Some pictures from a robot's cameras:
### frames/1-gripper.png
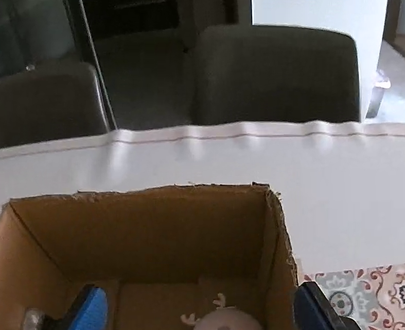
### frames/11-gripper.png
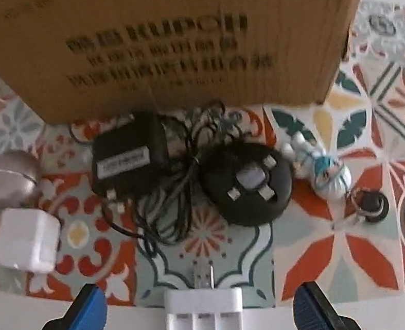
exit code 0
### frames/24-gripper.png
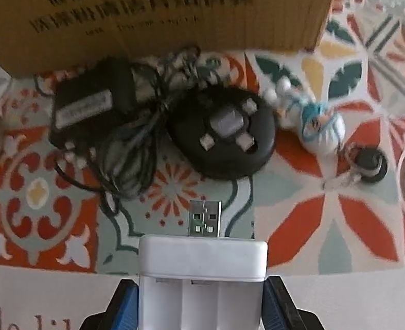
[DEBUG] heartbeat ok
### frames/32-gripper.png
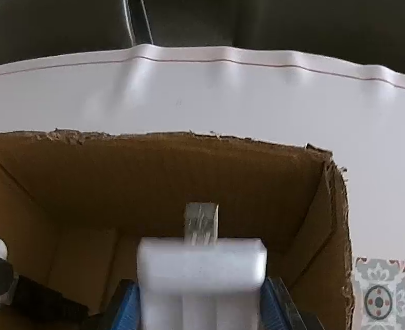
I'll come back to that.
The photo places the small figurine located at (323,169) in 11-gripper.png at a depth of 7.3 inches.
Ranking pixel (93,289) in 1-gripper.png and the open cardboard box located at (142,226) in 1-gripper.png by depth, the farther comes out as the open cardboard box located at (142,226) in 1-gripper.png.
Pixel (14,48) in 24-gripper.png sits 7.2 inches from the camera.
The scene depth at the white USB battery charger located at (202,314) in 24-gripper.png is 4.1 inches.
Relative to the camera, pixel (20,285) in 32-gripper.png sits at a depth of 7.9 inches.
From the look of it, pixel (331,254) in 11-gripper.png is 7.4 inches from the camera.
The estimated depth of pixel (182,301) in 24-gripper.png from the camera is 4.1 inches.
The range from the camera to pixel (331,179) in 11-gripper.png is 7.2 inches.
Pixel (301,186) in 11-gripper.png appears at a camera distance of 8.2 inches.
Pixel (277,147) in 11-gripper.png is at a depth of 8.7 inches.
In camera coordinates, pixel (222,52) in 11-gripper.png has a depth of 7.1 inches.
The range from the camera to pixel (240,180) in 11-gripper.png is 7.4 inches.
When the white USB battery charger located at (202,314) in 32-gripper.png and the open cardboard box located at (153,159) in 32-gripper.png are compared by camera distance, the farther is the open cardboard box.
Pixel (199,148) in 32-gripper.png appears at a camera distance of 6.2 inches.
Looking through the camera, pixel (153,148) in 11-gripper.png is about 7.8 inches away.
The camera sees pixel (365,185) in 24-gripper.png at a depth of 6.7 inches.
